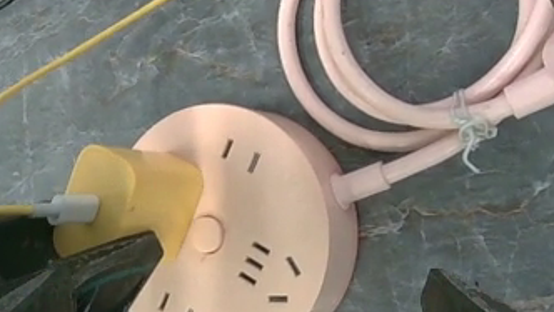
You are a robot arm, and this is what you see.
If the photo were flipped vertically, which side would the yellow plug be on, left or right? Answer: left
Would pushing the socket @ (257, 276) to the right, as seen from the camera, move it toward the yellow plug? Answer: no
